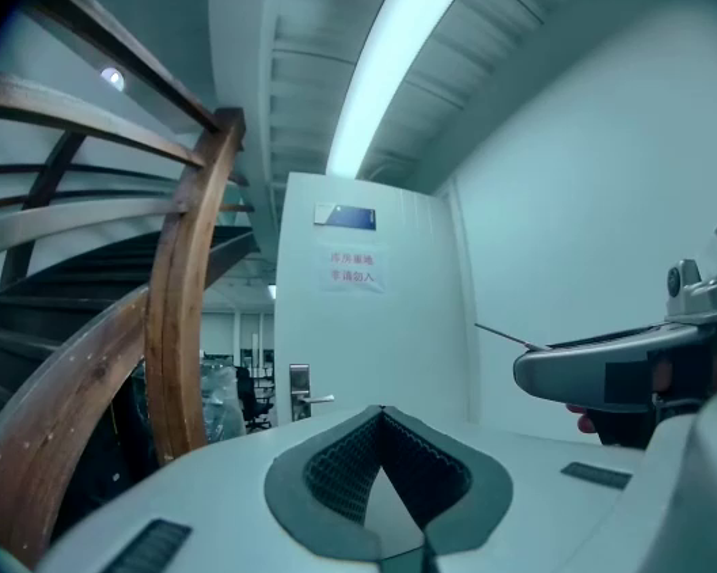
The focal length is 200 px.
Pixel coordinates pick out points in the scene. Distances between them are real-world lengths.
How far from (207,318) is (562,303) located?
210.63 inches

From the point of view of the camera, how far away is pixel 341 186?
3.113 feet

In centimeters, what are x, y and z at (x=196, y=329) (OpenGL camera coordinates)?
(-59.5, -14.1, -64.5)

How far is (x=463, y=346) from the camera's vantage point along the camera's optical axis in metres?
0.890

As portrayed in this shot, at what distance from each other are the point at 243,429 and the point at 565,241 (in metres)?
2.104

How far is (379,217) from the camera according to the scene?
37.49 inches

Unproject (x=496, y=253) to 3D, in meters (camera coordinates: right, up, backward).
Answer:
(0.596, 0.158, -0.784)

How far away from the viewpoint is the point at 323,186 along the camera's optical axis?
3.042 feet

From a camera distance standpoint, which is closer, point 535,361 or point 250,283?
point 535,361

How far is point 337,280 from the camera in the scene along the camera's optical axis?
2.729 feet

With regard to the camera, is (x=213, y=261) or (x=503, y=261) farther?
(x=213, y=261)

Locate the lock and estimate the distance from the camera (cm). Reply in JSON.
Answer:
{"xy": [299, 391], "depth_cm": 68.6}

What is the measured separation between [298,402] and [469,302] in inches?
34.40

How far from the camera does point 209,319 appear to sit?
157.63 inches

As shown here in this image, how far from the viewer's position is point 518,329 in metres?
0.655

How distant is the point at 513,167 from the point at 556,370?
3.322 ft

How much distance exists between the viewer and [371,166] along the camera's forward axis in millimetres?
1503

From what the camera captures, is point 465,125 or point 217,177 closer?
point 217,177
